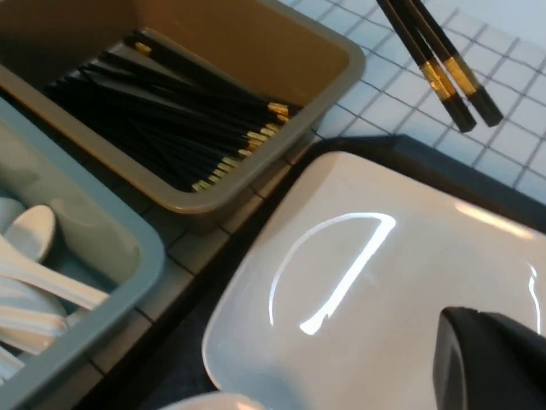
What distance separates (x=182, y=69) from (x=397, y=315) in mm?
333

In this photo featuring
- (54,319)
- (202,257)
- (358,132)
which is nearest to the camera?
(54,319)

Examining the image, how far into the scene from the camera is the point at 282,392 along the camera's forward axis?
348mm

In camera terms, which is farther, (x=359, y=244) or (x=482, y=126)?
(x=482, y=126)

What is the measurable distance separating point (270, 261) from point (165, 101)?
21.7cm

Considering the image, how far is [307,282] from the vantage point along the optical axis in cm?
39.8

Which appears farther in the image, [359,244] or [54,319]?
[359,244]

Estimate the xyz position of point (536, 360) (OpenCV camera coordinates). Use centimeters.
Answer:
(4.7, 2.8, 9.0)

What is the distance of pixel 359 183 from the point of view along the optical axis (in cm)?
45.0

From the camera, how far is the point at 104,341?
1.206 feet

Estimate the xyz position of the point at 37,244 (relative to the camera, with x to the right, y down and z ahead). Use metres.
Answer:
(-0.174, 0.029, 0.385)

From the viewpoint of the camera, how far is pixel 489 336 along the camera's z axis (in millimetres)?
98

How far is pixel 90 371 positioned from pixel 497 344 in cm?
32.3

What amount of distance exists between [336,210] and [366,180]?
40 millimetres

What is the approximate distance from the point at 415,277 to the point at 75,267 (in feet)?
0.868

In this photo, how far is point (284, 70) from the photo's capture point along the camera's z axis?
49.9cm

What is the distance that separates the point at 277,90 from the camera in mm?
517

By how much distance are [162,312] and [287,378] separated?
10.4 centimetres

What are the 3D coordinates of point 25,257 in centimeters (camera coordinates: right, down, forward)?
(-17.7, 3.7, 37.4)

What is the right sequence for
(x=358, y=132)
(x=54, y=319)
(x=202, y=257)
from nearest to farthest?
(x=54, y=319), (x=202, y=257), (x=358, y=132)

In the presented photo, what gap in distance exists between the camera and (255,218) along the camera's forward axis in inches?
16.99

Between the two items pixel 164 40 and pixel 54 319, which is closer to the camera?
pixel 54 319

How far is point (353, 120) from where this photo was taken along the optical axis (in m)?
0.521
